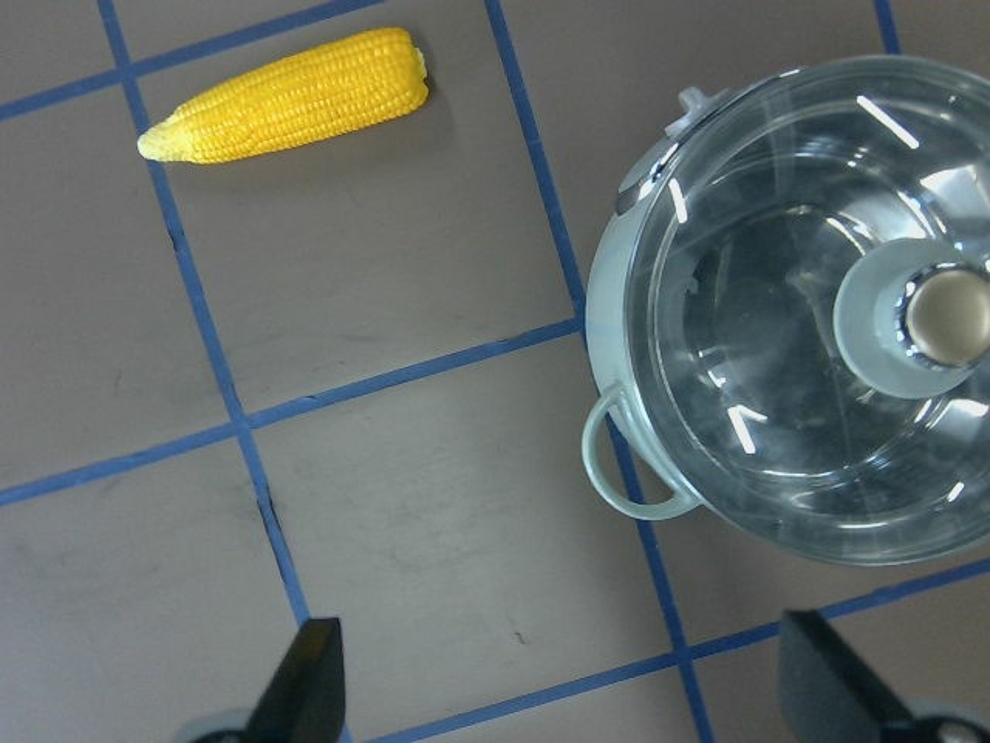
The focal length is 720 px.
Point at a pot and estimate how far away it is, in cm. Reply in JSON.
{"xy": [789, 316], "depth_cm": 42.6}
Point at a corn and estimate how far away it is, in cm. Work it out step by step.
Position in the image: (359, 81)
Edge pixels: (139, 151), (422, 61)
Apparent size = sqrt((422 - 139)^2 + (151 - 61)^2) = 297 px
True size ≈ 18.2 cm
Distance = focal length * true size / apparent size = 720 * 18.2 / 297 = 44.1 cm
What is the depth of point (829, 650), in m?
0.126
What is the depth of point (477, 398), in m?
0.474
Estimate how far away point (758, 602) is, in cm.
48.3
